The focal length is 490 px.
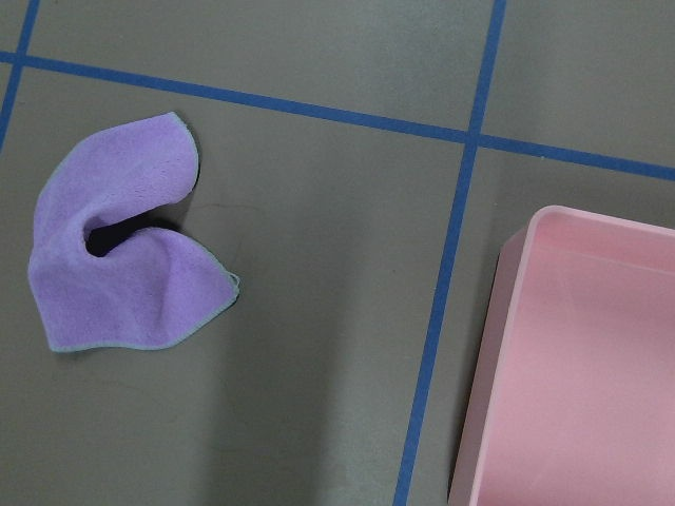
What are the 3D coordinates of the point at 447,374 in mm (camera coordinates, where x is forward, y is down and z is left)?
(384, 97, -86)

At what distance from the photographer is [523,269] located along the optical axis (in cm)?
28.7

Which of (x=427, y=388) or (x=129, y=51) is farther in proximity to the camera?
(x=129, y=51)

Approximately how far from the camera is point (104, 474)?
0.40 metres

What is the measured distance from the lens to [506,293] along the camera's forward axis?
1.014 ft

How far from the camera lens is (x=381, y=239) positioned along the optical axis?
395 mm

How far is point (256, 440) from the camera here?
1.290ft

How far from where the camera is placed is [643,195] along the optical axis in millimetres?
381

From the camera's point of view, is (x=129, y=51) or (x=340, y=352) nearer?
(x=340, y=352)

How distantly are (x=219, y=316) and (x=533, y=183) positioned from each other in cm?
27.6

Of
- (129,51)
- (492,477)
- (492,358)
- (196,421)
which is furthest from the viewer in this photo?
(129,51)

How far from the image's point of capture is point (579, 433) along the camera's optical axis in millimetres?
370

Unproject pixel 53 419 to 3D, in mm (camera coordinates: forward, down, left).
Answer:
(409, 141, 240)

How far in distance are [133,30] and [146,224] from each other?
0.17 m

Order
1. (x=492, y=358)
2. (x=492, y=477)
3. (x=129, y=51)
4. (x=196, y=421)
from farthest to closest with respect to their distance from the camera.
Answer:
(x=129, y=51) > (x=196, y=421) > (x=492, y=477) > (x=492, y=358)

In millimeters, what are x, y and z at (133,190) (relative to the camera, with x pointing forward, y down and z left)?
(359, -45, 151)

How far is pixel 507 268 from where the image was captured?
0.33m

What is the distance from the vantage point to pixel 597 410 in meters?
0.37

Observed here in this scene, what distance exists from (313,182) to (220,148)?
0.281 ft

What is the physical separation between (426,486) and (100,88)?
0.43m

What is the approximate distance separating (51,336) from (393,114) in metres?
0.33

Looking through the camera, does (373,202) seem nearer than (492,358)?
No

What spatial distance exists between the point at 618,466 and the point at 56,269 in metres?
0.45
